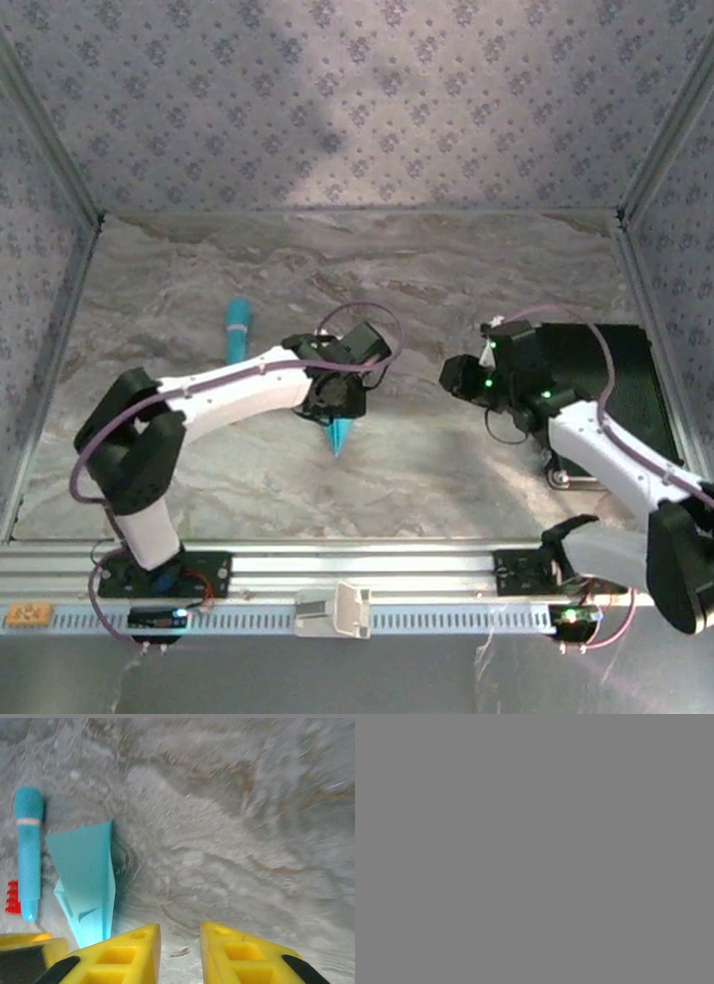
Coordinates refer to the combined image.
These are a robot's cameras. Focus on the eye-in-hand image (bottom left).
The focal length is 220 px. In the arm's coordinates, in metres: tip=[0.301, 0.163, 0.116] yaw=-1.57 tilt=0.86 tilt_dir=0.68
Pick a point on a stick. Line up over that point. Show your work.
Stick: at (28, 856)
Where the gripper would land: (253, 913)
Error right in the image ≈ -0.363 m
Error up in the image ≈ 0.081 m
Image right, in the arm's axes = (cos(yaw), sin(yaw)) = (cos(-1.57), sin(-1.57)) = (0.001, -1.000)
Image up, in the arm's axes = (-sin(yaw), cos(yaw)) = (1.000, 0.001)
Move = error right × image right + error up × image up = -0.363 × (0.001, -1.000) + 0.081 × (1.000, 0.001) = (0.081, 0.363) m
Target = tip + move = (0.301, 0.163) + (0.081, 0.363) = (0.382, 0.526) m
Distance to move = √(0.081² + 0.363²) = 0.372 m
Lined up already (within 0.02 m)? 0.372 ≥ 0.02, so no
